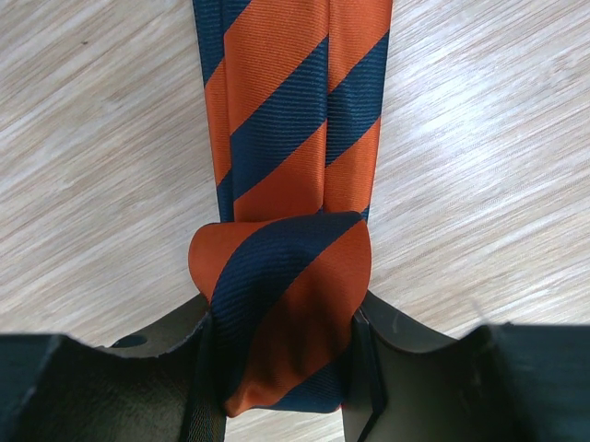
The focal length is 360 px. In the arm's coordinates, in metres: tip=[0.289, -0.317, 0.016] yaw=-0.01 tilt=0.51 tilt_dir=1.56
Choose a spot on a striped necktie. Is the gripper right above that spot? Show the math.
Striped necktie: at (281, 304)
Spot straight below the gripper: (287, 267)
Gap right in the image ≈ -0.001 m
Gap up in the image ≈ 0.015 m (measured parallel to the ground, though from here the point appears below the landing spot)
Image right, in the arm's axes = (cos(yaw), sin(yaw)) = (cos(-0.01), sin(-0.01)) = (1.000, -0.010)
Image up, in the arm's axes = (-sin(yaw), cos(yaw)) = (0.010, 1.000)
Move = gap right × image right + gap up × image up = -0.001 × (1.000, -0.010) + 0.015 × (0.010, 1.000) = (-0.001, 0.015) m
Goal = tip + move = (0.289, -0.317) + (-0.001, 0.015) = (0.288, -0.302) m
Distance to move = √((-0.001)² + 0.015²) = 0.015 m
Lined up (within 0.02 m)? 0.015 < 0.02, so yes
